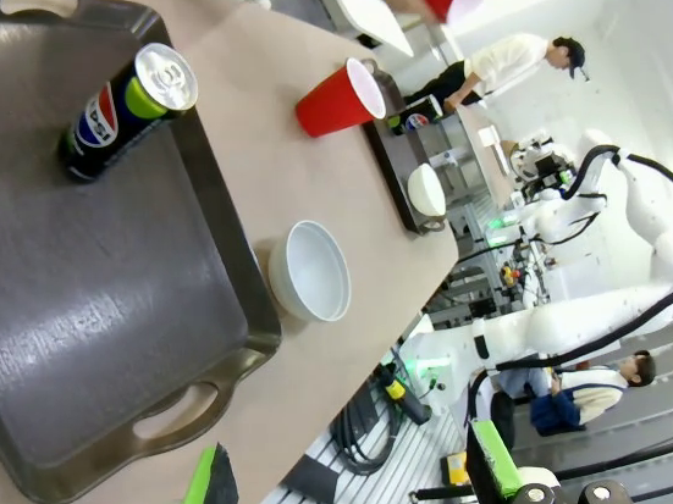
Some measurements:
The can @ [126, 103] is how far from the camera? 247 millimeters
For this photo, is the spot at pixel [275, 261] or the spot at pixel [26, 211] closer to the camera? the spot at pixel [26, 211]
Judging from the image, how far is the can @ [126, 103] from the spot at pixel [364, 120]? 380 millimeters
Find the depth of the spot at pixel [624, 415]. 3204 millimeters
